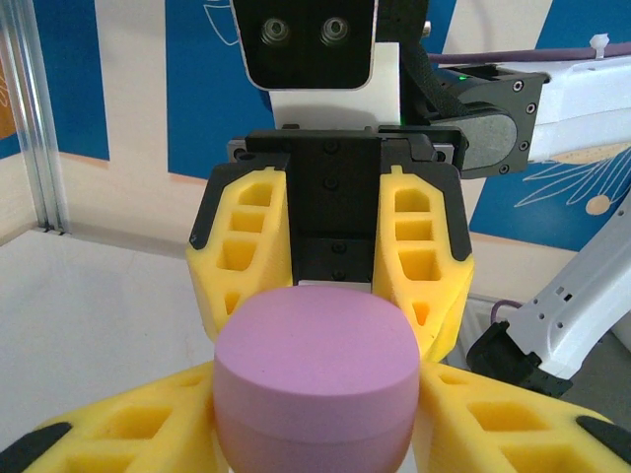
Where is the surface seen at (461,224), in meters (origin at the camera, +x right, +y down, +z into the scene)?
(0.042, -0.003, 0.112)

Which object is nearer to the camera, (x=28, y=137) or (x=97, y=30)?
(x=97, y=30)

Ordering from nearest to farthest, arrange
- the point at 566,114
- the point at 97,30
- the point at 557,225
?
the point at 566,114, the point at 97,30, the point at 557,225

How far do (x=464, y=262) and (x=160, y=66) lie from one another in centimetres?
65.0

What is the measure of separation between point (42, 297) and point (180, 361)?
9.43 inches

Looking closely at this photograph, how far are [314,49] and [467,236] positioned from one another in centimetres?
7.3

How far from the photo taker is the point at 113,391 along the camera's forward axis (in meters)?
0.436

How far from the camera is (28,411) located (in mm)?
402

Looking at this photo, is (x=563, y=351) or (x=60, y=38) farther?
(x=60, y=38)

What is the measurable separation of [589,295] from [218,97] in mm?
565

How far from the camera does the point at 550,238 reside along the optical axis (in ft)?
2.182

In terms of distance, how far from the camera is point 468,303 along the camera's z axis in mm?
700

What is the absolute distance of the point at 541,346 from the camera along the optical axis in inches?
14.04

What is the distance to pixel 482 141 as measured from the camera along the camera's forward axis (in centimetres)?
20.9

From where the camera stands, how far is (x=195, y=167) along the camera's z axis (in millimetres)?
685

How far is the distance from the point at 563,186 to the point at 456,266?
0.640 metres

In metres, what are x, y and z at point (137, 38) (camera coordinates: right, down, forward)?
(-0.279, -0.308, 0.600)

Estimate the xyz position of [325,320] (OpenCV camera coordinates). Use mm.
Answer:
(2, 17, 79)

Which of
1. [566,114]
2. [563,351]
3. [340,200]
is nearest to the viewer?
[340,200]

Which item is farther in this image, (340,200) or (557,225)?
(557,225)

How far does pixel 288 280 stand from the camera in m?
0.136

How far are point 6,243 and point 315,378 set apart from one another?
2.564 ft

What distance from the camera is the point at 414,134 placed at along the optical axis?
14.6 centimetres
